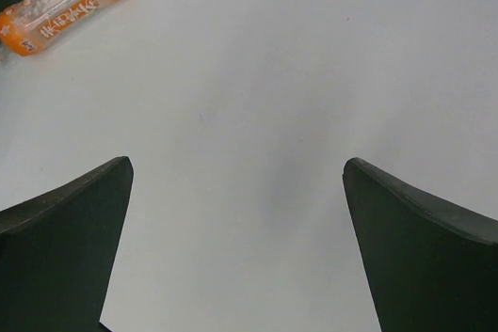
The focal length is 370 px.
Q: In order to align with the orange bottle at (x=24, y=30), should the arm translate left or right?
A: Left.
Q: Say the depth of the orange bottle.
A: Roughly 45.6 cm.
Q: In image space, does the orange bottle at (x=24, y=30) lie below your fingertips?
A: No.
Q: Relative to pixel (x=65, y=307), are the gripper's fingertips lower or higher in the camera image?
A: Higher.
